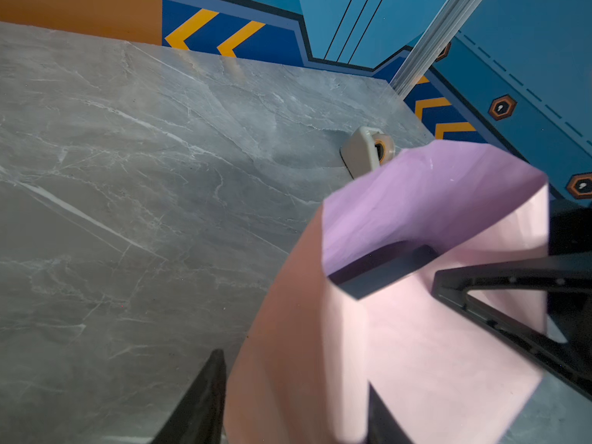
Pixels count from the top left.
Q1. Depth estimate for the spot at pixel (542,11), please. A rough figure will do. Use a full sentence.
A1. The camera sees the spot at pixel (542,11) at a depth of 503 millimetres.

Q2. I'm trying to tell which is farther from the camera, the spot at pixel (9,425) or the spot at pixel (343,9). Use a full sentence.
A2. Of the spot at pixel (9,425) and the spot at pixel (343,9), the one with the larger depth is the spot at pixel (343,9).

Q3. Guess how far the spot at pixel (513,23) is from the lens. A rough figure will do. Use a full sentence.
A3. From the lens, the spot at pixel (513,23) is about 534 millimetres away.

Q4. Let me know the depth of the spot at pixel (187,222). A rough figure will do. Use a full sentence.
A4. From the lens, the spot at pixel (187,222) is about 247 millimetres away.

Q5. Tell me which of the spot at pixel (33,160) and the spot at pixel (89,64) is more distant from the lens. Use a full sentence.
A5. Comparing the spot at pixel (33,160) with the spot at pixel (89,64), the object at greater depth is the spot at pixel (89,64).

